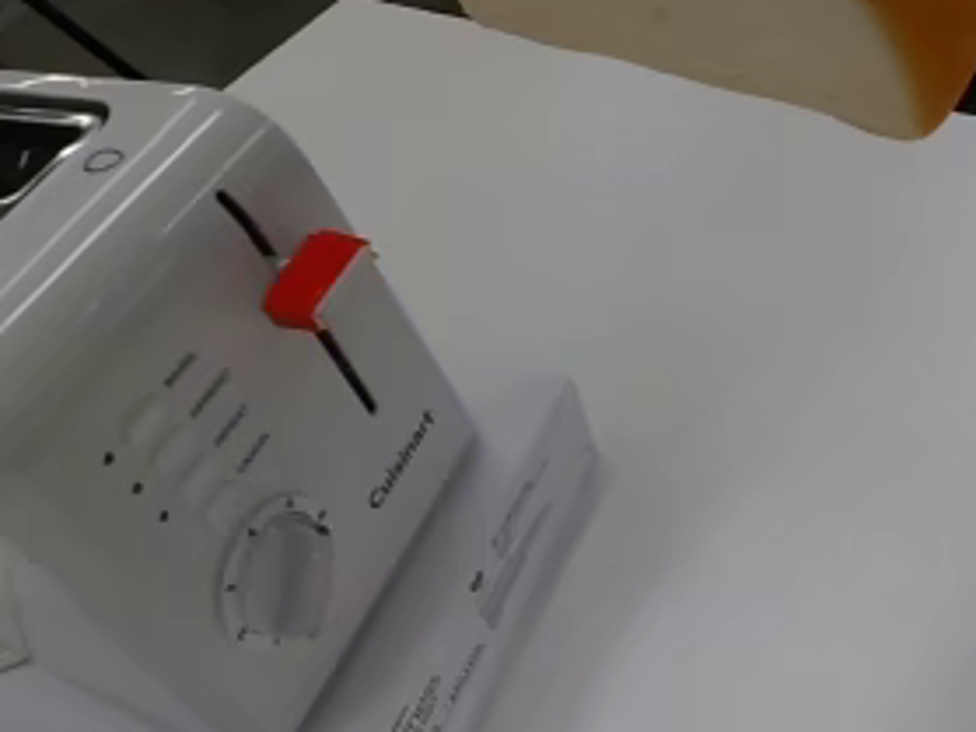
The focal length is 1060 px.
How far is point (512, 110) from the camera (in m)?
0.73
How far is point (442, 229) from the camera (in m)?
0.66
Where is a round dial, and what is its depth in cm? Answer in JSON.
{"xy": [278, 565], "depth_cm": 35.0}
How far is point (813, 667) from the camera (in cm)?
40.8
